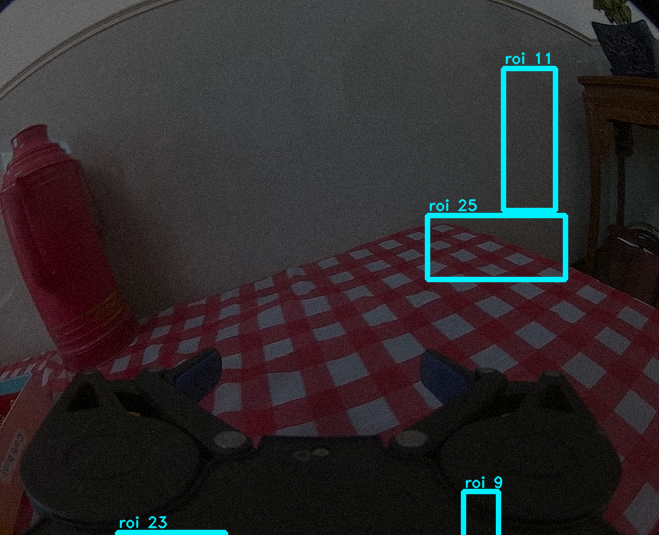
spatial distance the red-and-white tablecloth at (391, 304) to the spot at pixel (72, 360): 46.4 cm
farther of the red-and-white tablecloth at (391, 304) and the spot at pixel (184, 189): the spot at pixel (184, 189)
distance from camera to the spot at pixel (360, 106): 48.0 cm
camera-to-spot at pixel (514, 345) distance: 23.4 cm
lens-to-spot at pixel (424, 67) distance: 47.5 cm
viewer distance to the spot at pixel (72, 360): 33.3 cm
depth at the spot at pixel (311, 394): 25.0 cm
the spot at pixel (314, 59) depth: 43.2 cm
